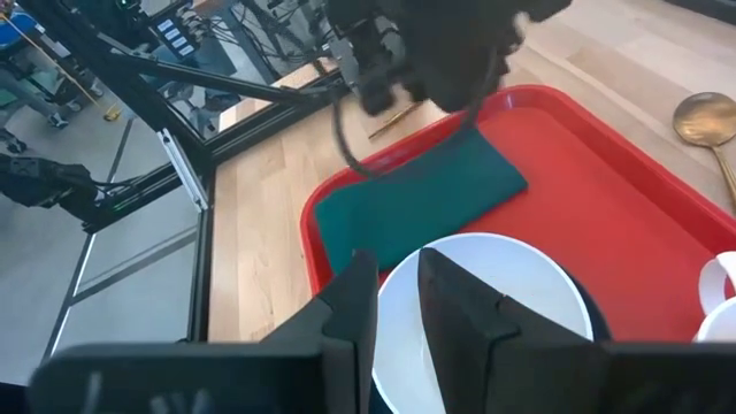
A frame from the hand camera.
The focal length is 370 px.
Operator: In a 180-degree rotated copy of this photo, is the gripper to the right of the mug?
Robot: yes
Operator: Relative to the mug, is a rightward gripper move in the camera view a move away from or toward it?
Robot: toward
